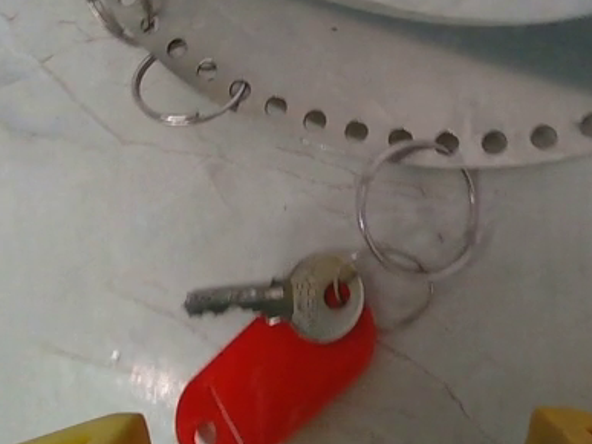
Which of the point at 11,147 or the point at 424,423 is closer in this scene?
the point at 424,423

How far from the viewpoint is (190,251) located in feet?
0.418

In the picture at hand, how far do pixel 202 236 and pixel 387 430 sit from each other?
5.3 cm

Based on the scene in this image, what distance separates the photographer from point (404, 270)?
0.367ft

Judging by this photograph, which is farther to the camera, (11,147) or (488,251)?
(11,147)

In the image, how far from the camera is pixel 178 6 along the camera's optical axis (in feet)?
0.397

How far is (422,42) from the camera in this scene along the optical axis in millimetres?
109

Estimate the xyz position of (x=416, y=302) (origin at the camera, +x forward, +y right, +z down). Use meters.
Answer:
(0.111, 0.023, 0.015)

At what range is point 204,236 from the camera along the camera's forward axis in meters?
0.126

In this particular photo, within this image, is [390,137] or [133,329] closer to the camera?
[390,137]

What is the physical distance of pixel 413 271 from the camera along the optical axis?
11.1 cm

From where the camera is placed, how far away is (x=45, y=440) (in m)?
0.083

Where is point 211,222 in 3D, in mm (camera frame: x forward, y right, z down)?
(126, -17, 0)

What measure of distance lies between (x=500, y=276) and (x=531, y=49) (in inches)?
1.59

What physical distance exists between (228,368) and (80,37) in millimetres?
82

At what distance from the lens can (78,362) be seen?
13.6 cm

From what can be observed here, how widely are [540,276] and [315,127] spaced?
0.049 m

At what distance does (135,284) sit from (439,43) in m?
0.080

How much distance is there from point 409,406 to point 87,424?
5.6 cm

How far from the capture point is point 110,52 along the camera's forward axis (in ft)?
0.446

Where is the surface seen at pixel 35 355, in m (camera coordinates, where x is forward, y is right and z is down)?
(0.140, -0.059, 0.031)
